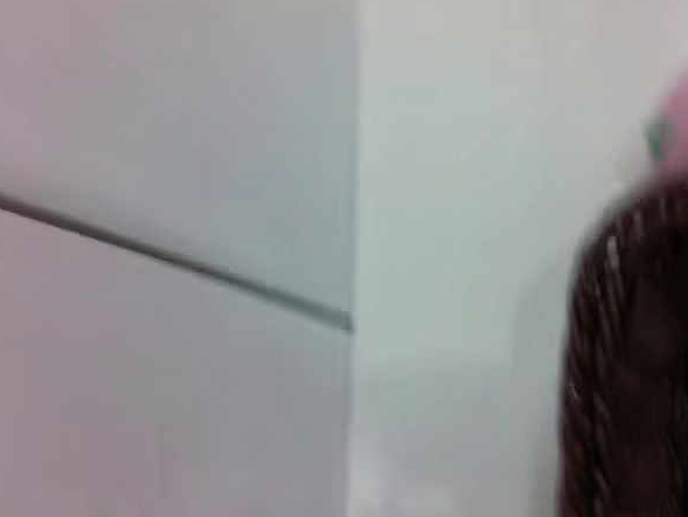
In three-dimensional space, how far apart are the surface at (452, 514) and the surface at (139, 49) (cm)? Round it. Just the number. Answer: 24
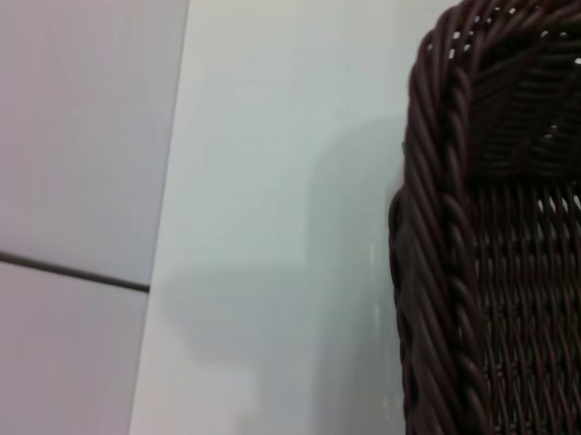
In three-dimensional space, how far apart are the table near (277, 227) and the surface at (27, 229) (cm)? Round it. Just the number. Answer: 14
